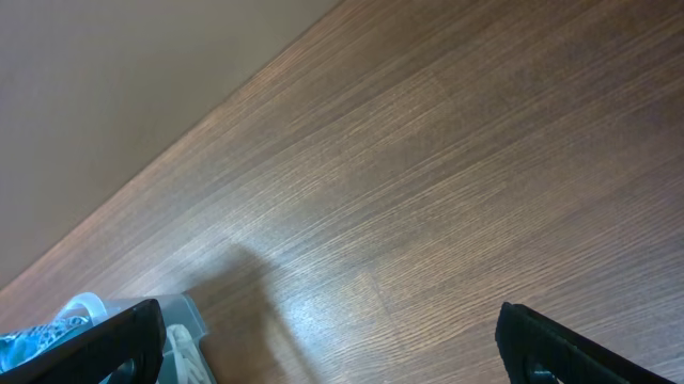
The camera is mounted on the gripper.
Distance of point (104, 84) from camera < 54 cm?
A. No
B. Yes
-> B
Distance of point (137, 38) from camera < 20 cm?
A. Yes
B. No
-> B
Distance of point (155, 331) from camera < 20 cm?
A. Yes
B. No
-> A
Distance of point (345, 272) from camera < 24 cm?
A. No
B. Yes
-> A
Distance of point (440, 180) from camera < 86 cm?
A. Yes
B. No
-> A
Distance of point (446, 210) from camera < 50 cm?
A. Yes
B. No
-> A
